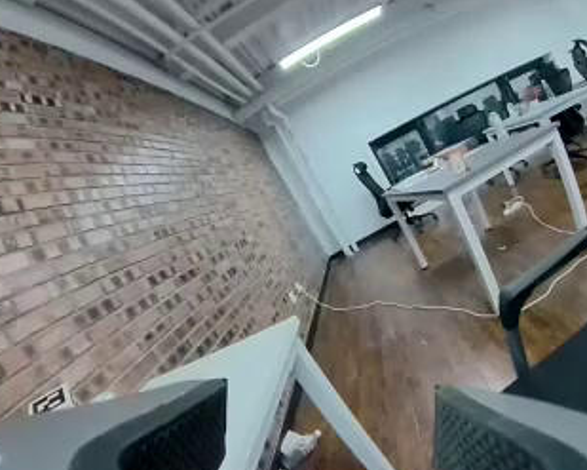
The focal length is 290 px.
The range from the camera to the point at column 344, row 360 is 5.6 ft.
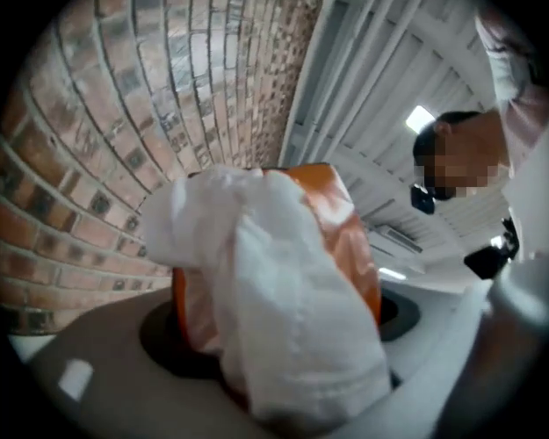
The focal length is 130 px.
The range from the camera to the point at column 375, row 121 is 3.5 ft.
